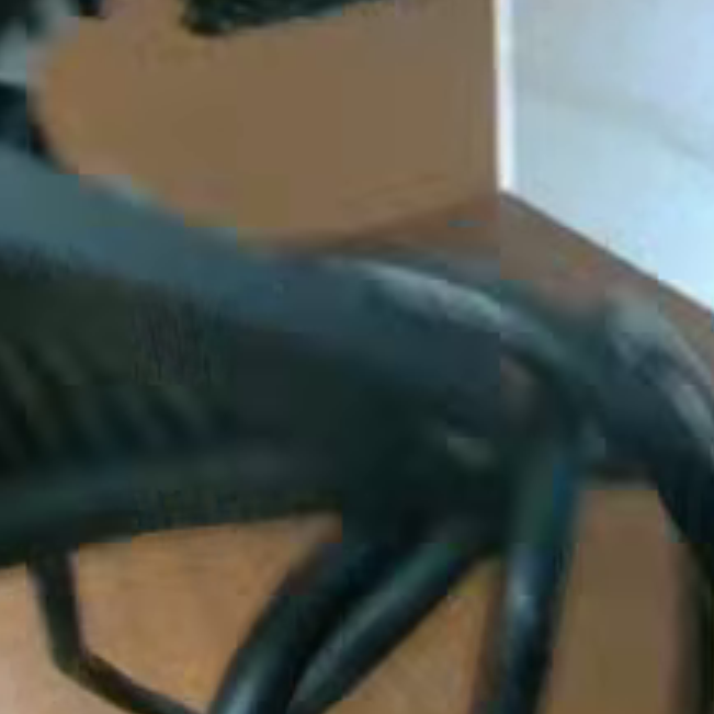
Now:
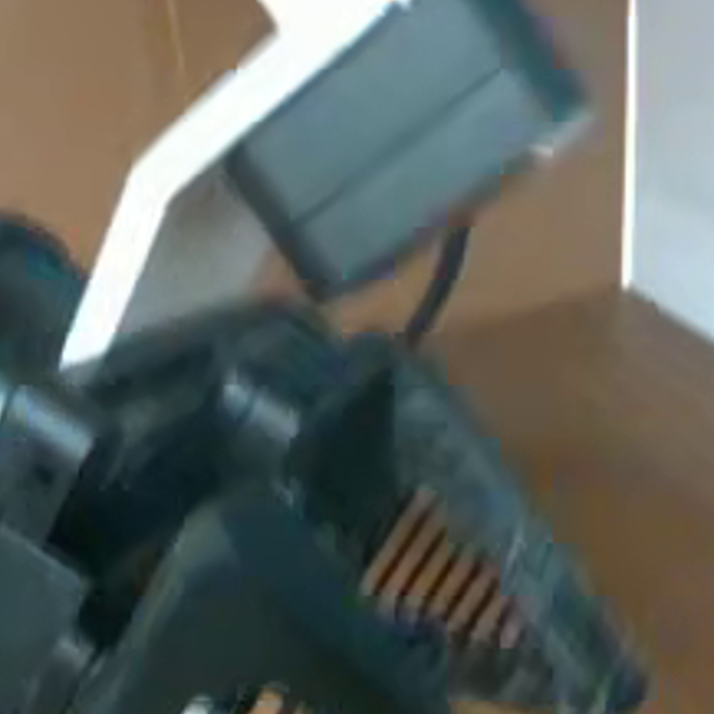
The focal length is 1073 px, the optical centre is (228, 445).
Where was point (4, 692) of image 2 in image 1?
moved
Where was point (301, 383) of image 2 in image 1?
moved
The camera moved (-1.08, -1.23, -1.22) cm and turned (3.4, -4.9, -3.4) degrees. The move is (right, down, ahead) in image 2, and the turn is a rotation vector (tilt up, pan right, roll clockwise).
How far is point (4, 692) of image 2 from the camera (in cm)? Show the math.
Same point in image 1: it moved, so can't triangulate
Depth ≈ 14.3 cm
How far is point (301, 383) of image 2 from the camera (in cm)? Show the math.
Same point in image 1: it moved, so can't triangulate
Depth ≈ 17.2 cm
